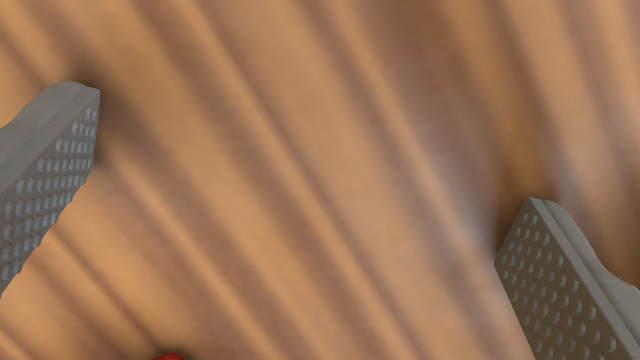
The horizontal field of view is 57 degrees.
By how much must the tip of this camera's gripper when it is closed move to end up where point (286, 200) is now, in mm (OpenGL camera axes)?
(-7, -4, -3)

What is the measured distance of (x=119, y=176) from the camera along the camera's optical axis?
14.6cm

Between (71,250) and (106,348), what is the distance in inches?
1.37

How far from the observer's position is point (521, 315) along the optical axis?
136mm

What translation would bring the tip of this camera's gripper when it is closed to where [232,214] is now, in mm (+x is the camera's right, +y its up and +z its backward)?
(-21, -8, -5)

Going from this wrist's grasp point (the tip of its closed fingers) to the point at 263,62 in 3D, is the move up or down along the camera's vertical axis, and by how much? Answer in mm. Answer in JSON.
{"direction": "up", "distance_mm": 27}

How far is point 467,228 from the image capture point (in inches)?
6.06

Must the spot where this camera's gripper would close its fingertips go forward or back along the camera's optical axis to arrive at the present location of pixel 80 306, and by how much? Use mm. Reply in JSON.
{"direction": "forward", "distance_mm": 19}

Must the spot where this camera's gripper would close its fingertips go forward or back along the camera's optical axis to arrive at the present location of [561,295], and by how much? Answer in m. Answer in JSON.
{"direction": "back", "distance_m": 0.024}

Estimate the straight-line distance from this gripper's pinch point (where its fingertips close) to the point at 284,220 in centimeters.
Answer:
1.3

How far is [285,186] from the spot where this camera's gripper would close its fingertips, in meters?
0.007

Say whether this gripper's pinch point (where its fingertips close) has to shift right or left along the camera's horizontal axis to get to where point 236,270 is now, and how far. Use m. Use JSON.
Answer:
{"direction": "left", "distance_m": 0.021}

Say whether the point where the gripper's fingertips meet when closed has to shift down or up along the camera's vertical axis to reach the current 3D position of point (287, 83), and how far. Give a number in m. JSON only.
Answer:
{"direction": "up", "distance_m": 0.023}

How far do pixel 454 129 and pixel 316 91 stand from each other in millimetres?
34

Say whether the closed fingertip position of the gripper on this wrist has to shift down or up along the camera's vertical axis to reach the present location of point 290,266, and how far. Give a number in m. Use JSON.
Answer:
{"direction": "down", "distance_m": 0.022}

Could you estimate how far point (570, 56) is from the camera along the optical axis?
133mm

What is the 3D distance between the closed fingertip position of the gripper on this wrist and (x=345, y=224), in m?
0.015

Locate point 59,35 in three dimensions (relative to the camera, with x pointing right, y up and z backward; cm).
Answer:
(-5.7, 3.2, -13.0)

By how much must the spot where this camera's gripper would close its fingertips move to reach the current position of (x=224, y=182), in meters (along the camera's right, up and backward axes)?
(-0.022, 0.000, -0.001)

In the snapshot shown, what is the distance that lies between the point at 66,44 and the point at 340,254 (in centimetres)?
8.3
